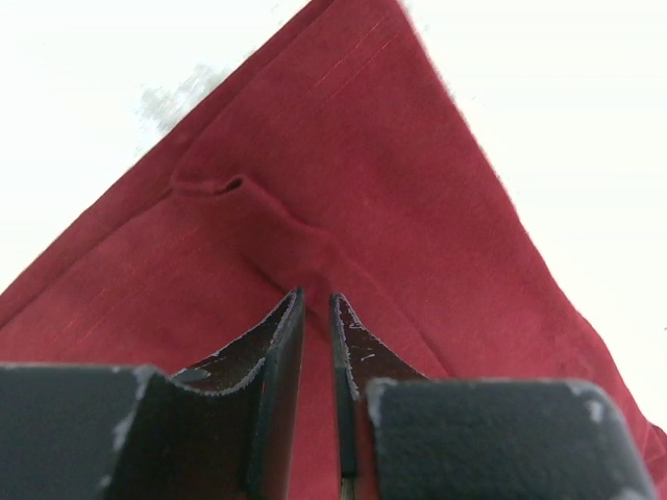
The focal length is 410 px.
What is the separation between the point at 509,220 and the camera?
0.638 feet

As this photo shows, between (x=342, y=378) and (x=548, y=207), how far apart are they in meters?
0.17

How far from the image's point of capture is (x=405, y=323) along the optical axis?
0.19 m

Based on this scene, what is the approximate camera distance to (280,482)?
0.10 m

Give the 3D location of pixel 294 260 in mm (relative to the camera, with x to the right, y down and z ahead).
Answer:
(-15, 3, 162)

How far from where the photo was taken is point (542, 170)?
19.2cm

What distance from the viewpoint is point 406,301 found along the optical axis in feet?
0.63

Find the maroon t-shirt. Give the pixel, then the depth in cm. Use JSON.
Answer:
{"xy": [344, 156], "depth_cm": 15.6}

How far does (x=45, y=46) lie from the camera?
4.56 inches

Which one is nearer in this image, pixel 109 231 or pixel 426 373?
pixel 109 231

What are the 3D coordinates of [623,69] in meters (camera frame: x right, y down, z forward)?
(0.134, -0.084, 0.185)

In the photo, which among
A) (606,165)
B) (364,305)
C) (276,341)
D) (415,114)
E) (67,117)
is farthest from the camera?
(606,165)

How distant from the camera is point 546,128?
7.22 inches

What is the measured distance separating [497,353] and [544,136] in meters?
0.12

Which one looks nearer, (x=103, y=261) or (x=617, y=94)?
(x=103, y=261)

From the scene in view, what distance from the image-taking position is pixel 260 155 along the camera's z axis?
146 mm

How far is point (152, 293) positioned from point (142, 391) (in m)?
0.10

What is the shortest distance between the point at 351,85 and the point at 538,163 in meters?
0.10
